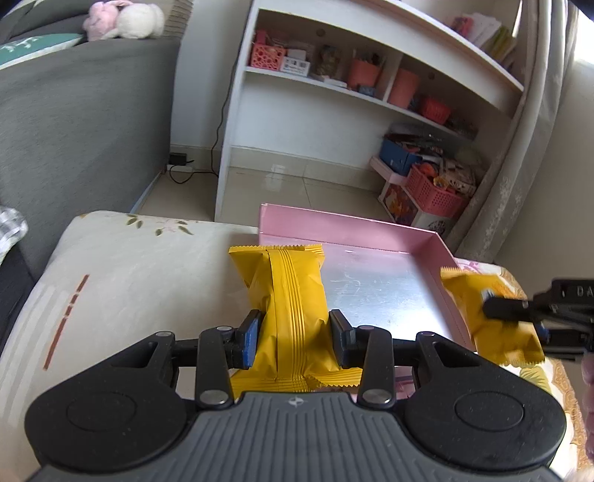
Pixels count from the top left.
Seen from the camera, pixel (175, 328) lies further off than pixel (386, 350) by about 133 mm.
